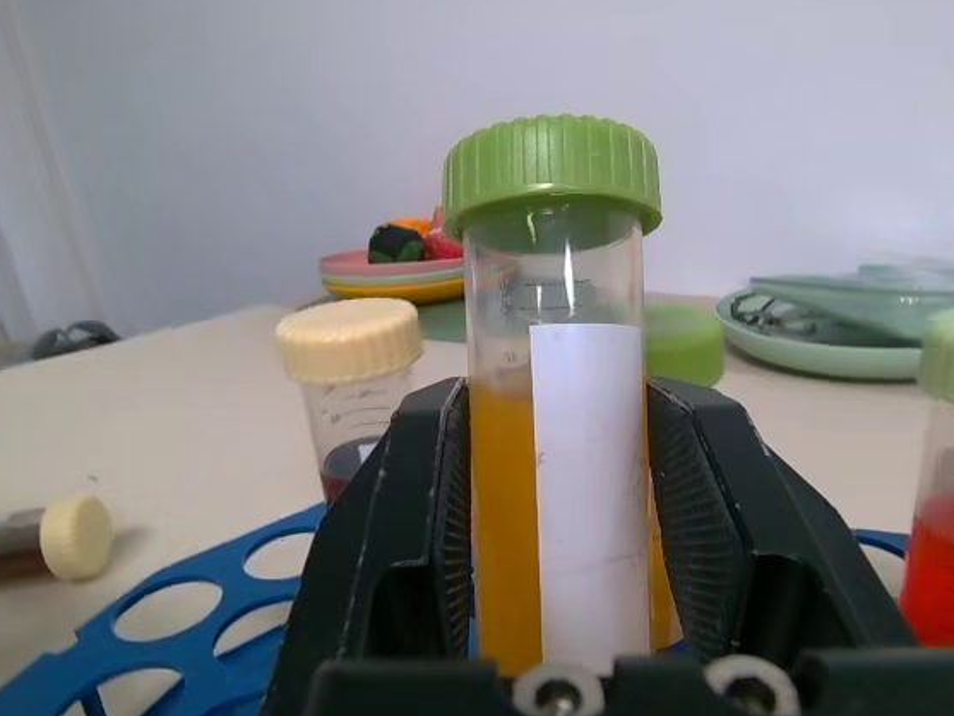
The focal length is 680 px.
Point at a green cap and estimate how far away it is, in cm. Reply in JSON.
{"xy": [531, 158], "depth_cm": 8.9}
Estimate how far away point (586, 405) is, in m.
0.093
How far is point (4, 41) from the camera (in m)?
1.069
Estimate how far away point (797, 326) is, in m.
0.454
